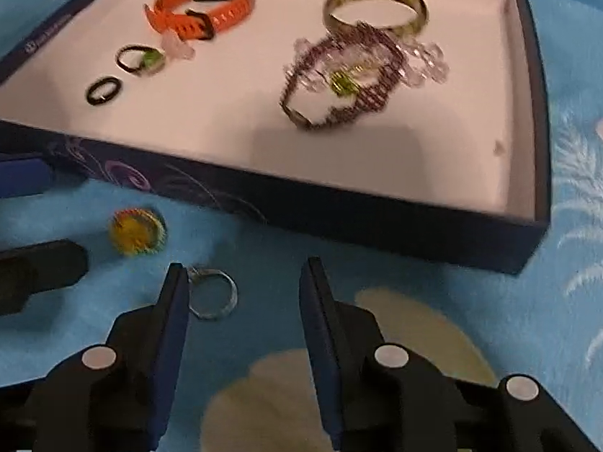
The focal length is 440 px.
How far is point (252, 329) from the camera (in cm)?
13.8
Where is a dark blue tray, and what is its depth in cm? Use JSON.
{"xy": [523, 99], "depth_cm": 16.5}
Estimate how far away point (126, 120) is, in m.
0.226
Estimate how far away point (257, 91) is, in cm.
21.7
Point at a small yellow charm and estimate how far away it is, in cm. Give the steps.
Position in the image: (137, 231)
Edge pixels: (133, 207), (140, 254)
Size in pixels = sqrt((140 - 133)**2 + (254 - 207)**2) = 48 px
Actual size ~ 1.9 cm
Depth = focal length * actual size / size in pixels = 440 * 1.9 / 48 = 17.4 cm
